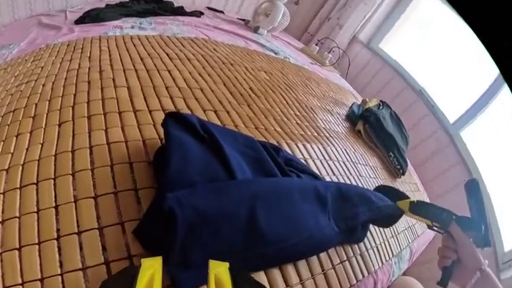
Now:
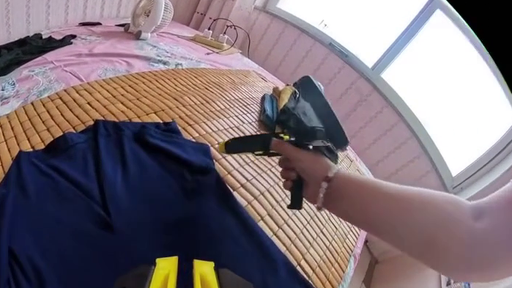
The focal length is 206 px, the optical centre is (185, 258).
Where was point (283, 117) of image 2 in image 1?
[366, 114]
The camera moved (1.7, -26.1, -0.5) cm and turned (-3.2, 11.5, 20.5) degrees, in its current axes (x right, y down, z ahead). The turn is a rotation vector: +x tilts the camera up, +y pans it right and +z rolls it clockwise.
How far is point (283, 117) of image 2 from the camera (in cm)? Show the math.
Same point in image 1: (366, 114)
Lens distortion: too large to triangulate
Depth by eye ≈ 49.2 cm
